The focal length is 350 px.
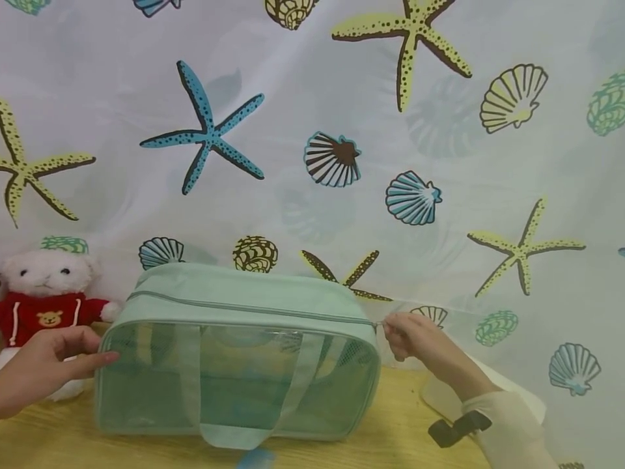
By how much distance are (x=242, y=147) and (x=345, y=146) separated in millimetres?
158

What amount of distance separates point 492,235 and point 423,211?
14.1cm

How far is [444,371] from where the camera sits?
0.454 metres

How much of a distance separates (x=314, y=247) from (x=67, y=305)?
442 millimetres

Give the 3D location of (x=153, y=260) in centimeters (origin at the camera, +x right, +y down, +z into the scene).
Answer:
(-30.0, 5.3, 64.6)

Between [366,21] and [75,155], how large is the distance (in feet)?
1.557

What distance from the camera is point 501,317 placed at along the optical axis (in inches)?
27.40

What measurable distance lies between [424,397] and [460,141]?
0.541m

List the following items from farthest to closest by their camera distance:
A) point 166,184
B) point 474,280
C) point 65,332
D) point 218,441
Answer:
point 474,280 → point 166,184 → point 218,441 → point 65,332

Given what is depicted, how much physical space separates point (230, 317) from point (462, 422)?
0.307 metres

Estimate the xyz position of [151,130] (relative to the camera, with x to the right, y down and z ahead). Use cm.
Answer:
(-24.7, -17.8, 52.6)

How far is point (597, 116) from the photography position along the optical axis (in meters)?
0.530

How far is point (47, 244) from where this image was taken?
0.609m

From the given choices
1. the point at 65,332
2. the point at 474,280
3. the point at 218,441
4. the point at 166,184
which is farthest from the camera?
the point at 474,280

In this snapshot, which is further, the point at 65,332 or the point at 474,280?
the point at 474,280

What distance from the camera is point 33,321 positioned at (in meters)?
0.557

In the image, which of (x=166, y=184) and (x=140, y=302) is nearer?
(x=140, y=302)

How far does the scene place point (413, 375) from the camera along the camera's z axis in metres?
0.764

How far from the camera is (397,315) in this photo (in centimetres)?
51.5

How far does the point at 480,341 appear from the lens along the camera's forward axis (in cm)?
71.8

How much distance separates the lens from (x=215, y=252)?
0.629 metres

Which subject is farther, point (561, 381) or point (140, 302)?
point (561, 381)

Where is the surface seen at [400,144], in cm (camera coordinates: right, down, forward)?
(13.6, -15.4, 53.5)
